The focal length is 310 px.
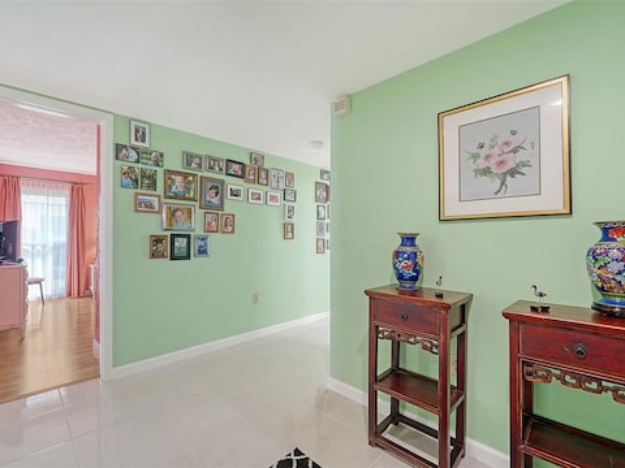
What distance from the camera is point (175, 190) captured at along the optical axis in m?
2.84

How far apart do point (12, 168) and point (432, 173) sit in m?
6.39

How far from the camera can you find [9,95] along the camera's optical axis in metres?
1.95

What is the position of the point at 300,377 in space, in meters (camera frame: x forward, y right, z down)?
(2.61, -0.12, 1.22)

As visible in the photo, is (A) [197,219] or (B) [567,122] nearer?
(B) [567,122]

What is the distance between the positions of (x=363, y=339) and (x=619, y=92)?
6.10 feet

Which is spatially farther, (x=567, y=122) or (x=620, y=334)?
(x=567, y=122)

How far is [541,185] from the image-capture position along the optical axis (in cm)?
159

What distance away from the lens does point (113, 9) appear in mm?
1363

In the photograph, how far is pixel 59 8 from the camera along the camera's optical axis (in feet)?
4.38

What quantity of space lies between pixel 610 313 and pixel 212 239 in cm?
290

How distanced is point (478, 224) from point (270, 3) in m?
1.54

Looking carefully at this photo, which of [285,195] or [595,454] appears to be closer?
[595,454]

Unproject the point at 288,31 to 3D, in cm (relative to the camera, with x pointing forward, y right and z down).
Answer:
(160, -13, -105)

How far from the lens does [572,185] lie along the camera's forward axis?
152 centimetres

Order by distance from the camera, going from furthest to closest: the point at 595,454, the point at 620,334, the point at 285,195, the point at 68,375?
1. the point at 285,195
2. the point at 68,375
3. the point at 595,454
4. the point at 620,334

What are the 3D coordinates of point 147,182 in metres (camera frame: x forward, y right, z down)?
(2.66, -1.50, -0.47)

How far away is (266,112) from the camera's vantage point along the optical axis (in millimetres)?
2588

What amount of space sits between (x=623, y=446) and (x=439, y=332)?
78 cm

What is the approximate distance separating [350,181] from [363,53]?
84 centimetres

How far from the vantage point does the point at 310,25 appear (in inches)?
61.4

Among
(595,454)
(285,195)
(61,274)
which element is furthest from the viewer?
(61,274)

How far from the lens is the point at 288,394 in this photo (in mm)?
2312
